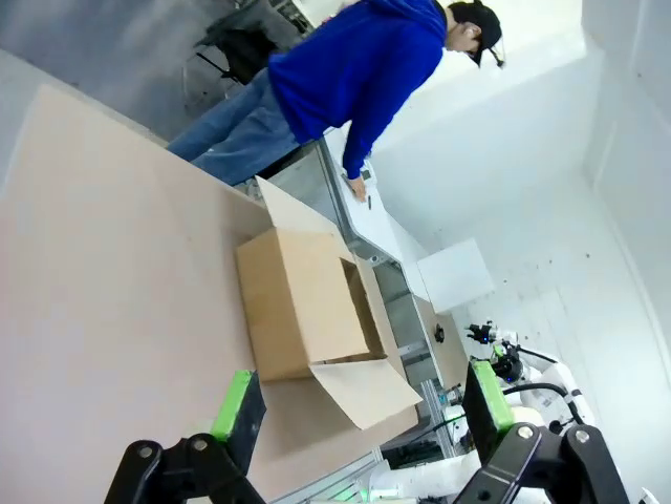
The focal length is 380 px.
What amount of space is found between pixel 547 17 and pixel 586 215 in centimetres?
177.5

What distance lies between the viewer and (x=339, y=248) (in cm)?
88.5

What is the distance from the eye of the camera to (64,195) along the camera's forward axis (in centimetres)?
39.6

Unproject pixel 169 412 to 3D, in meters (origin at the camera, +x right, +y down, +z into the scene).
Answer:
(-0.209, 0.193, 0.420)

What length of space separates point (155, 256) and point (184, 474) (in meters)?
0.480

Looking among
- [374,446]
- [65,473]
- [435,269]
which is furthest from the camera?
[435,269]

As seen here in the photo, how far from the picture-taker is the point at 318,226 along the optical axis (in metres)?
0.846

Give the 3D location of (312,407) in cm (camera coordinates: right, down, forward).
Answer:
(-4.5, 28.8, 69.4)

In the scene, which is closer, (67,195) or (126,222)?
(67,195)

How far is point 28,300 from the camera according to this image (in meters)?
0.309

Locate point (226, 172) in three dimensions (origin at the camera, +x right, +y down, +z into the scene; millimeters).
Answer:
(-376, -292, 1256)

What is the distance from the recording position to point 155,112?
5.636 ft

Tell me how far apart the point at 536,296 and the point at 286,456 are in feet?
9.463

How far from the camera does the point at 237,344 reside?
0.592 meters

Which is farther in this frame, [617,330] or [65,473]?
[617,330]

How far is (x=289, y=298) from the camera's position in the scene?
603mm

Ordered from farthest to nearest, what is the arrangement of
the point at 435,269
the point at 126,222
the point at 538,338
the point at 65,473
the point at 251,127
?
the point at 538,338, the point at 435,269, the point at 251,127, the point at 126,222, the point at 65,473

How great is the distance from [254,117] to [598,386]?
10.122 ft

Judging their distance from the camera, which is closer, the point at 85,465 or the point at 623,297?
the point at 85,465

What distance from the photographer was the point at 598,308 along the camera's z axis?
258.5 centimetres

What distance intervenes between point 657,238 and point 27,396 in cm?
324.5

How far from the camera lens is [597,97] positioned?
2.079 meters

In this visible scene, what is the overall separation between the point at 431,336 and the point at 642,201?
1925 millimetres
